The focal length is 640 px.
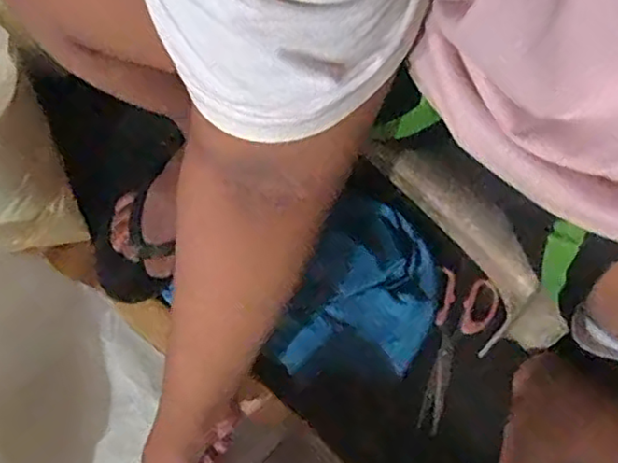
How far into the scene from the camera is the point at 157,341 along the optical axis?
28.53 inches

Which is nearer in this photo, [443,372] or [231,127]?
[231,127]

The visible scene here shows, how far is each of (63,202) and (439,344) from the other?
46.2 cm

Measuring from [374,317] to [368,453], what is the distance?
0.485 feet

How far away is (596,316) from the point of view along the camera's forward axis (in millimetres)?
444

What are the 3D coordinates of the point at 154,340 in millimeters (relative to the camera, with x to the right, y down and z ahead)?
(-175, 123, 724)

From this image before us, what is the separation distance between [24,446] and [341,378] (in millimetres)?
346

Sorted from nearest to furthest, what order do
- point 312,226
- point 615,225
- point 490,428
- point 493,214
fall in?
point 615,225, point 312,226, point 493,214, point 490,428

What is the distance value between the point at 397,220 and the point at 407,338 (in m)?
0.140

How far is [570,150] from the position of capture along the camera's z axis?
30.5 centimetres

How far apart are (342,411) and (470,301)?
0.194 meters

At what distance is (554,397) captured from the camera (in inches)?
24.88

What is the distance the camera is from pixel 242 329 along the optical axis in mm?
492

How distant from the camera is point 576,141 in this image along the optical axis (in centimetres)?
30.5

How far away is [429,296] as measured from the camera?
2.399 ft

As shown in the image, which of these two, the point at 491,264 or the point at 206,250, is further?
the point at 491,264

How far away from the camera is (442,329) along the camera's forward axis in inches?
28.91

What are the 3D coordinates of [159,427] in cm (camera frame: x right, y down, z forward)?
(-12.9, 16.9, 54.7)

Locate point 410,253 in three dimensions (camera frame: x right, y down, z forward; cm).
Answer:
(11.9, 2.6, 74.7)

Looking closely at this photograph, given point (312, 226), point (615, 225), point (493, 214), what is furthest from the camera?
point (493, 214)

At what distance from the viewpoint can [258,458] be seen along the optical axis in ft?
2.134

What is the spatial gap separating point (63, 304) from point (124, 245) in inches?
4.29
